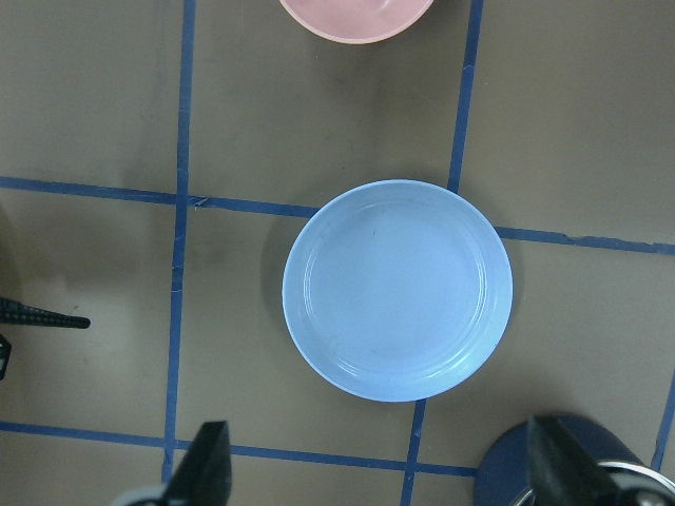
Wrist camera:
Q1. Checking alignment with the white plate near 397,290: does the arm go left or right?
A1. Right.

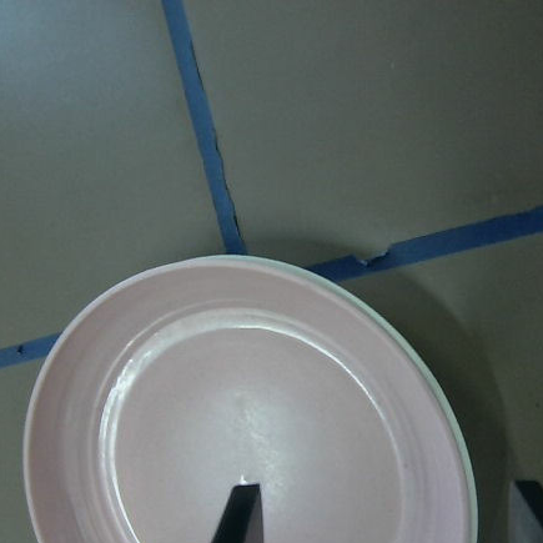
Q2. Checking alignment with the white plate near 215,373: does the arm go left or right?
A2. Left.

